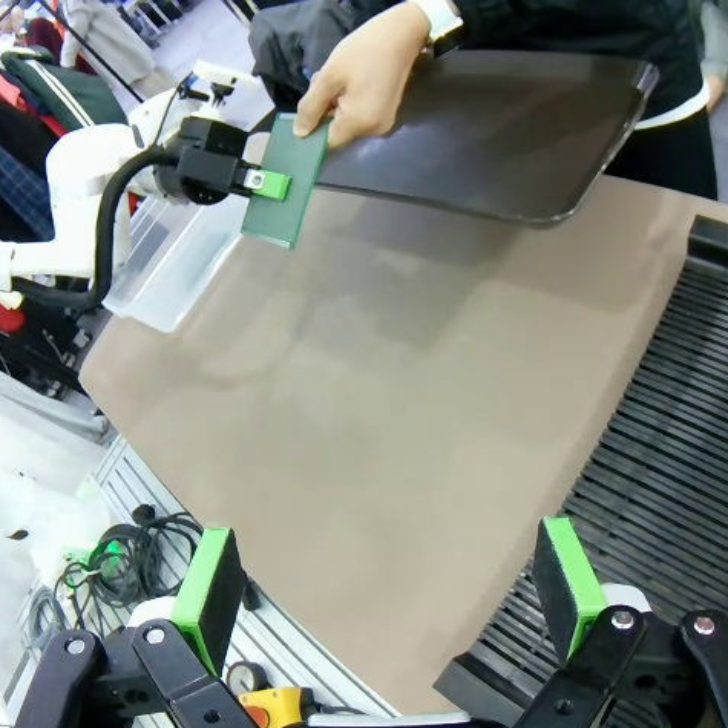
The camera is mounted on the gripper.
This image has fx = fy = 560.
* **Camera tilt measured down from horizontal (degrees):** 48°
